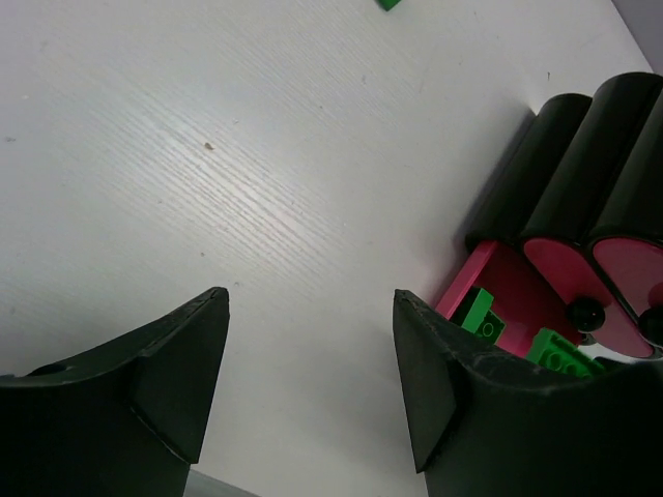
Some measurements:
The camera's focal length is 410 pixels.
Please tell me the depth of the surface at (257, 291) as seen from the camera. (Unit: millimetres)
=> 318 mm.
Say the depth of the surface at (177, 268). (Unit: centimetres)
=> 29.2 cm.
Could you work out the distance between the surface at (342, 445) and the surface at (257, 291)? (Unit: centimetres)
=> 15.9 cm.
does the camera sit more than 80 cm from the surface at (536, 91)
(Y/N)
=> N.
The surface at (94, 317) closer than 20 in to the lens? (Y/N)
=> Y.
